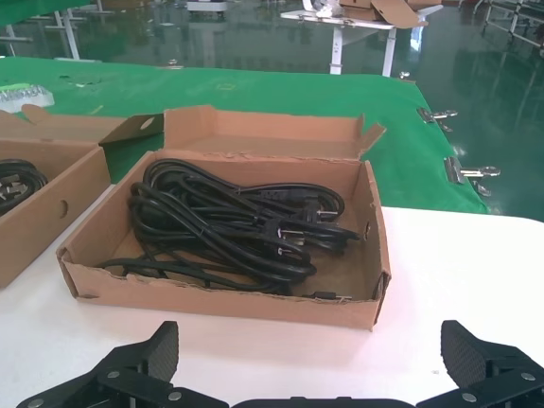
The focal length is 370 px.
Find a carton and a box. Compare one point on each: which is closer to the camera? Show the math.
Carton: at (393, 9), depth: about 158.6 cm
Box: at (233, 140), depth: about 56.5 cm
Compare the depths: 56.5 < 158.6
Answer: box
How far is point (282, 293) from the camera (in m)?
0.295
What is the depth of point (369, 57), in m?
3.557
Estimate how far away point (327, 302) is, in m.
0.257
